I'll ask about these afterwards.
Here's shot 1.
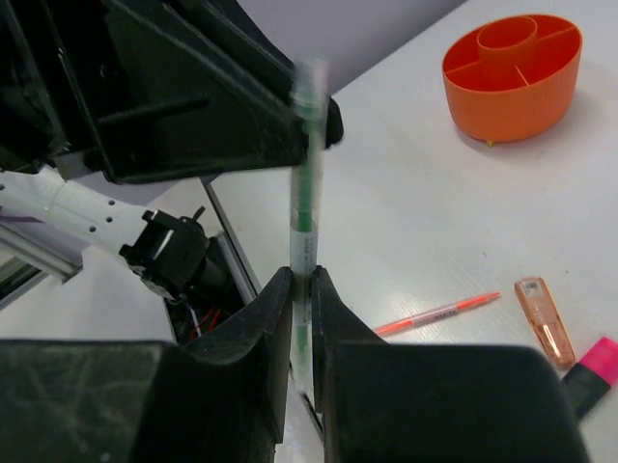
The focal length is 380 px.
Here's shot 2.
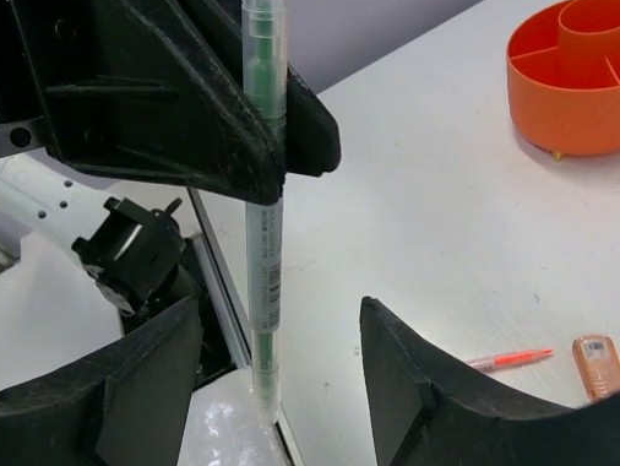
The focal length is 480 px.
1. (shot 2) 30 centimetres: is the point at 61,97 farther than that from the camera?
No
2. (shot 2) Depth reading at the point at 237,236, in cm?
About 57.8 centimetres
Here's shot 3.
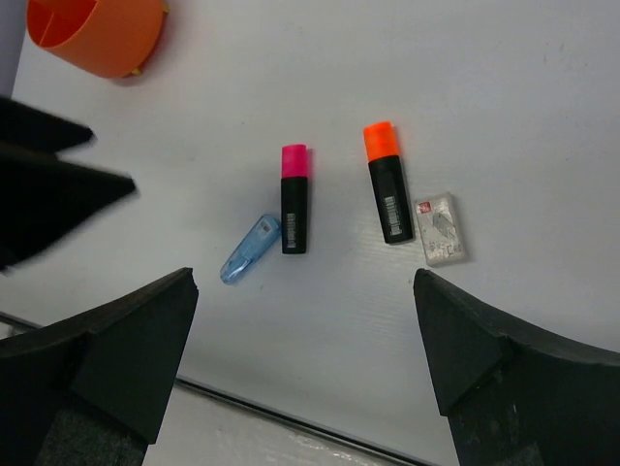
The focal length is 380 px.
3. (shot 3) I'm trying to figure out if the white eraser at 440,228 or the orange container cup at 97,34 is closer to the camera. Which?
The white eraser
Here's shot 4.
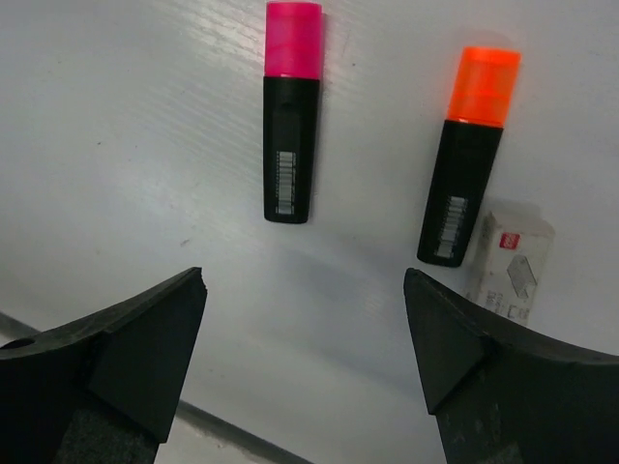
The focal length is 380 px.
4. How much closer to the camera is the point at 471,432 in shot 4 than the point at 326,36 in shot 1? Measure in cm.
60.8 centimetres
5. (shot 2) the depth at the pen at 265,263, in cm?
About 13.3 centimetres
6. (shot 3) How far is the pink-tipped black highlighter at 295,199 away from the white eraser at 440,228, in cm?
About 13.5 centimetres
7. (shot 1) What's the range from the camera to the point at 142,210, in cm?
About 42.4 centimetres
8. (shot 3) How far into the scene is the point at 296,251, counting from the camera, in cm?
About 35.3 centimetres
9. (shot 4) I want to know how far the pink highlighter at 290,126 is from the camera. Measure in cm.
About 18.4 centimetres
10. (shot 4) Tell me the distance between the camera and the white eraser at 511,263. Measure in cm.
About 18.7 centimetres
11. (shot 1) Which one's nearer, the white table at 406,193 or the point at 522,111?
The point at 522,111
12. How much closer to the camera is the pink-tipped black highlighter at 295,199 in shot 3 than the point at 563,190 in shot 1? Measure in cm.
6.0 centimetres
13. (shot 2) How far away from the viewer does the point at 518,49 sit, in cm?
About 48.7 centimetres
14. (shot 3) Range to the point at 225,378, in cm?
About 38.2 centimetres
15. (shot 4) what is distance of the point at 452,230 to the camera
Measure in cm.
About 19.0 centimetres
